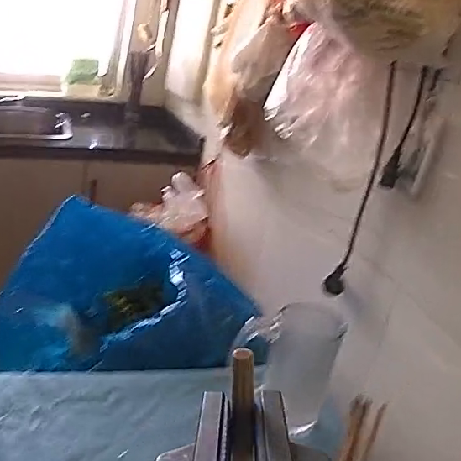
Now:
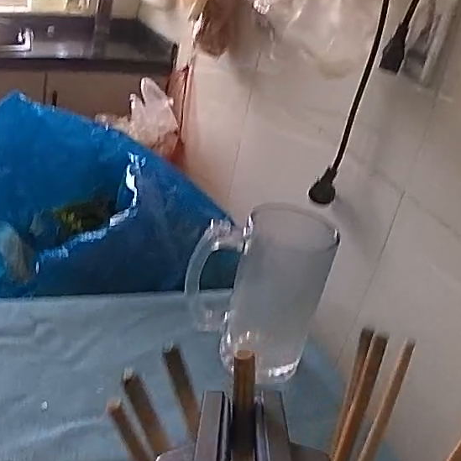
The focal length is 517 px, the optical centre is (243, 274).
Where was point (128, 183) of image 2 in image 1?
[175, 278]
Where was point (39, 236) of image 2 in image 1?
[93, 316]
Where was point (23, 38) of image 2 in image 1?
[62, 126]
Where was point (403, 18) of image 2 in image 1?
[399, 141]
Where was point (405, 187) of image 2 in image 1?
[400, 282]
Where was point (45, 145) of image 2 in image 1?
[102, 241]
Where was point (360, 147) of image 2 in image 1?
[364, 247]
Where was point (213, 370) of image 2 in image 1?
hidden
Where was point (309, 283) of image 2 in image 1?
[322, 363]
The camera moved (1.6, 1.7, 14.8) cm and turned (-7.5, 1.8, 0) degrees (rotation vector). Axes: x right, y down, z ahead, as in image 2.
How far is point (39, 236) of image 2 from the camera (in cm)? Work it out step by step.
Same point in image 1: (93, 316)
Lens distortion: too large to triangulate
Estimated depth ~ 73.3 cm
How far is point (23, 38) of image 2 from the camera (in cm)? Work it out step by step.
Same point in image 1: (62, 126)
Lens distortion: too large to triangulate
Estimated depth ~ 132.6 cm
